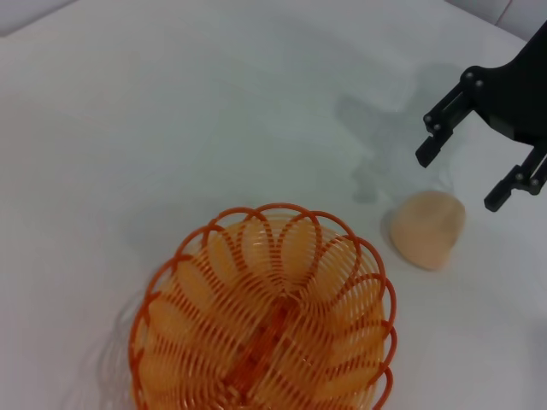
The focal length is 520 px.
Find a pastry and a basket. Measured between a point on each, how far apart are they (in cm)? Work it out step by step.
Pastry: at (426, 228), depth: about 39.8 cm
Basket: at (342, 282), depth: about 34.5 cm
Difference across the image: about 7.9 cm
Depth difference = 39.8 - 34.5 = 5.3 cm
Total distance = sqrt(difference across the image^2 + depth difference^2) = sqrt(7.9^2 + 5.3^2) = 9.5 cm
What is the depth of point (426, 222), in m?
0.398
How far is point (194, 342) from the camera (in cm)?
29.8
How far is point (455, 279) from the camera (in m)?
0.409
